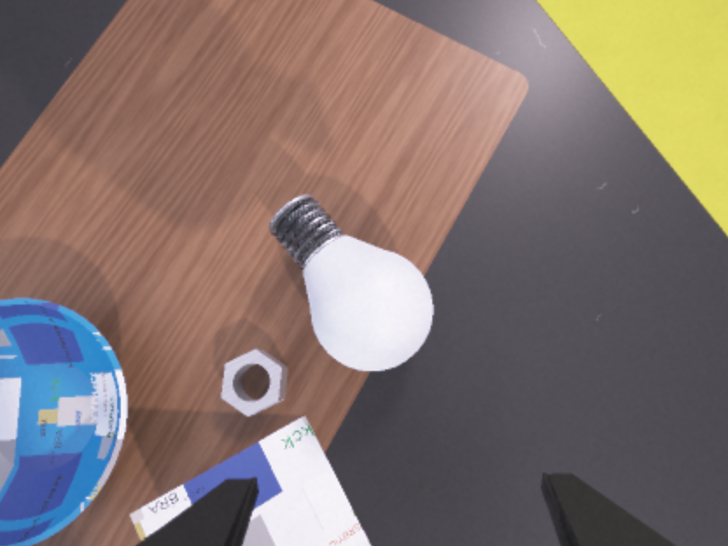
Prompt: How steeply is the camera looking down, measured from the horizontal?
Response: 79°.

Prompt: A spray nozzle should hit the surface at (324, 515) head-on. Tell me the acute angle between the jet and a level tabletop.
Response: 64°.

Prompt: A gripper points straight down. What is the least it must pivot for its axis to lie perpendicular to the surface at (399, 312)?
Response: 30°.

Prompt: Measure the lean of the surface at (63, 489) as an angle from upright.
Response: 49°.

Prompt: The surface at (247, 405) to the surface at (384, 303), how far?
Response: 3.3 inches.

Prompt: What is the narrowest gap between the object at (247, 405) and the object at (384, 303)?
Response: 0.9 inches.

